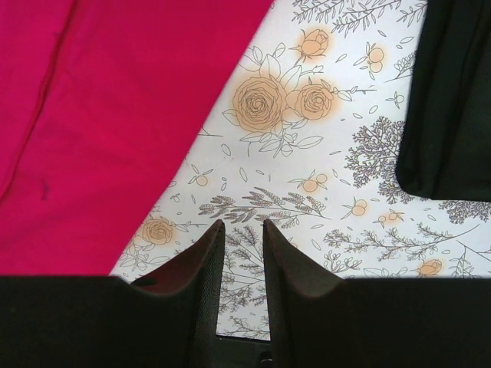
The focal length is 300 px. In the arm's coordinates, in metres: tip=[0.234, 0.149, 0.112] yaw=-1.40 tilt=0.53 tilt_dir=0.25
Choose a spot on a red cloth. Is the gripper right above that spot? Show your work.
Red cloth: at (111, 83)
Going straight down, the gripper lands at: (251, 168)
Error right in the image: about -0.104 m
Error up in the image: about 0.067 m
Image right, in the arm's axes = (cos(yaw), sin(yaw)) = (cos(-1.40), sin(-1.40)) = (0.170, -0.985)
Image up, in the arm's axes = (-sin(yaw), cos(yaw)) = (0.985, 0.170)
Move = error right * image right + error up * image up = -0.104 * (0.170, -0.985) + 0.067 * (0.985, 0.170) = (0.048, 0.114) m
Goal = tip + move = (0.234, 0.149) + (0.048, 0.114) = (0.282, 0.263) m
Length of the move = sqrt(0.048^2 + 0.114^2) = 0.124 m
Lined up (within 0.02 m)? 0.124 >= 0.02, so no
